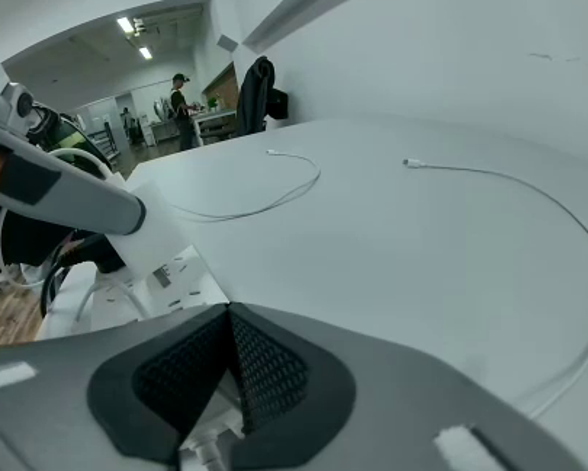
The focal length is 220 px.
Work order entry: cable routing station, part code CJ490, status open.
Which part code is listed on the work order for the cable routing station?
The part code listed is CJ490.
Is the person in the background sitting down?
No, they're standing.
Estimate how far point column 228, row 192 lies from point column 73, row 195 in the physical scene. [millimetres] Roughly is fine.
270
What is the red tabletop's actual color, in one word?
White
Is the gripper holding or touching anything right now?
There is something white and connector-like between its fingers, though it's hard to tell whether it is firmly held.
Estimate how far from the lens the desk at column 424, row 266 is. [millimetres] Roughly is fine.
177
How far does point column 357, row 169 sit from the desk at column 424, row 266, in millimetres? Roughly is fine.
231
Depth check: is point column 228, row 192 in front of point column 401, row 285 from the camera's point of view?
no
